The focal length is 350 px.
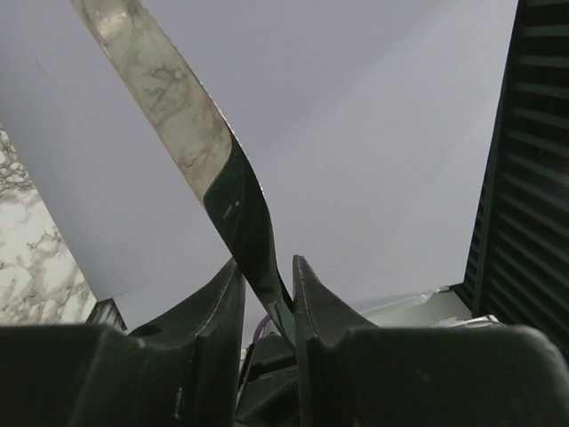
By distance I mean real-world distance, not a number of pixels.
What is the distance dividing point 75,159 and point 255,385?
2.019 ft

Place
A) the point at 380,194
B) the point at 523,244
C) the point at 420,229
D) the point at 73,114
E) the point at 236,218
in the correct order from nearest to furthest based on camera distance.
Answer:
the point at 236,218 → the point at 73,114 → the point at 380,194 → the point at 420,229 → the point at 523,244

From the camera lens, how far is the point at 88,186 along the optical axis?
26.30 inches

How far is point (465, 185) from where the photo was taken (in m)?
0.847

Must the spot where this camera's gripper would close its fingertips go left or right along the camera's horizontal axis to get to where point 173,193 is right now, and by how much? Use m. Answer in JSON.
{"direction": "left", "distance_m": 0.222}

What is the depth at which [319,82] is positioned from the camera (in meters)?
0.664

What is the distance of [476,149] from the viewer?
2.642 feet

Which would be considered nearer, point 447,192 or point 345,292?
point 447,192

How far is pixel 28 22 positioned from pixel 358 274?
83.8 centimetres

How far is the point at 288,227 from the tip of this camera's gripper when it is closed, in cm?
65.8

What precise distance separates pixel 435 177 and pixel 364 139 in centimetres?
21.4

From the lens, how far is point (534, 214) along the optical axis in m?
2.446

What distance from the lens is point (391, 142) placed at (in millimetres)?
755

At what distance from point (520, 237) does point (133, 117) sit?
277.2 cm

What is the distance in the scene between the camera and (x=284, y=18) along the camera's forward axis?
601mm

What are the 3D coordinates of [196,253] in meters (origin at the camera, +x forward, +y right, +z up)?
(0.775, -0.202, -0.079)

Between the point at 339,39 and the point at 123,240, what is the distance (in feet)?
1.925

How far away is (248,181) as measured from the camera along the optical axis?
4.36 inches

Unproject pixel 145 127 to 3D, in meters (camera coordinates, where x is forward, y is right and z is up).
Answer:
(0.640, -0.262, 0.166)

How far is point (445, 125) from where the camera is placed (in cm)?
76.0

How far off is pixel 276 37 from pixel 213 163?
1.929 ft

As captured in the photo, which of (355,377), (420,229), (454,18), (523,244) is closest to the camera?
(355,377)

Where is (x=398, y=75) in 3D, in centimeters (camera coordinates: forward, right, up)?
(68.7, 22.2, 28.3)

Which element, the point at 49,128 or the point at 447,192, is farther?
the point at 447,192

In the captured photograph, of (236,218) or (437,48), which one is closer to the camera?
(236,218)

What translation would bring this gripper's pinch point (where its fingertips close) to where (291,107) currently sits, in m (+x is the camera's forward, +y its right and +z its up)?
(0.528, 0.015, 0.234)

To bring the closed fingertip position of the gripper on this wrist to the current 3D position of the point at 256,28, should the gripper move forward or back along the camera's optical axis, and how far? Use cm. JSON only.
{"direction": "forward", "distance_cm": 45.0}
